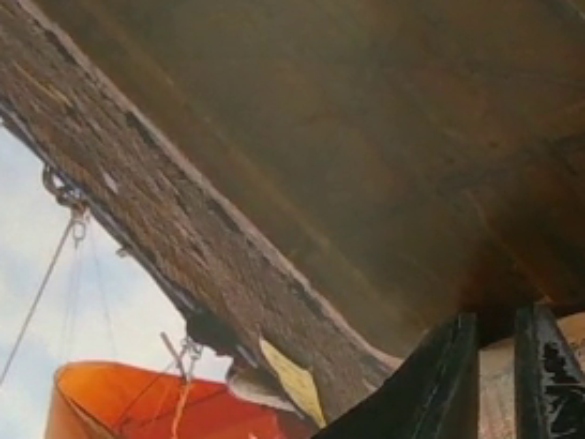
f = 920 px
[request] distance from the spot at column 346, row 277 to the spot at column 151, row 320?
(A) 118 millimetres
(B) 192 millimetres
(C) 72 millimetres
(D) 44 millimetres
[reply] D
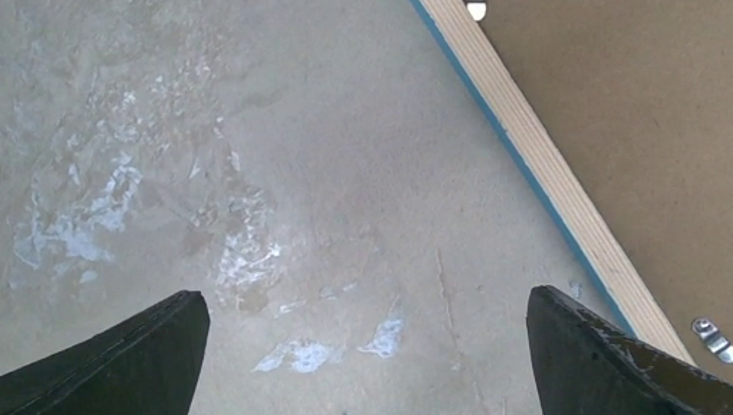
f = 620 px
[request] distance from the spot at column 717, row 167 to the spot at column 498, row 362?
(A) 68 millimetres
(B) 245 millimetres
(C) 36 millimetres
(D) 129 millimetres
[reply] D
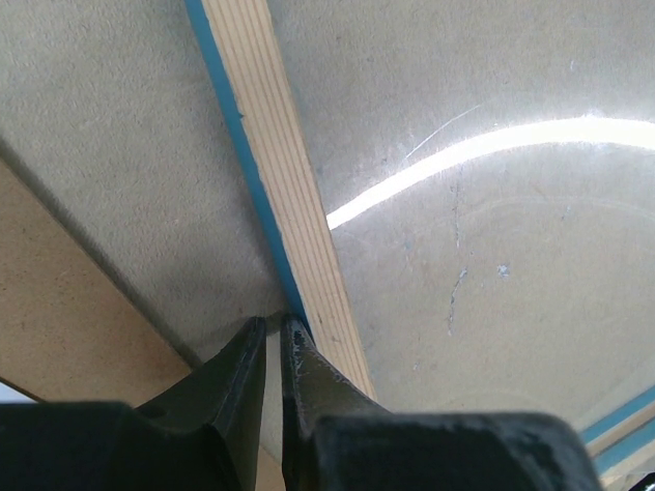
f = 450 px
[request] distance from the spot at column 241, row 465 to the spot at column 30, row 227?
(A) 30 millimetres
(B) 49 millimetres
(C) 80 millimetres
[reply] C
